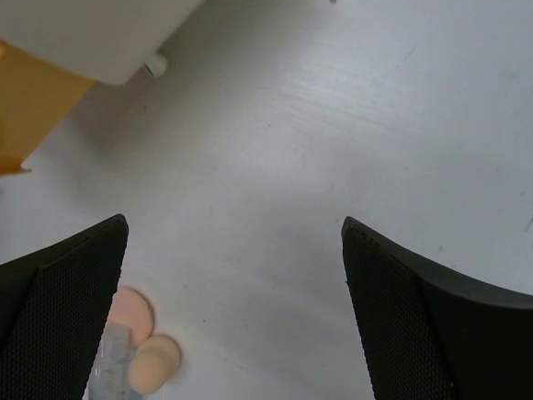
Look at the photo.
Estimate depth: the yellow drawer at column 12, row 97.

Around 7.5 inches

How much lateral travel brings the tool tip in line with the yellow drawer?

4.7 inches to the left

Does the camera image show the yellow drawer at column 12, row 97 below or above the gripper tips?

Above

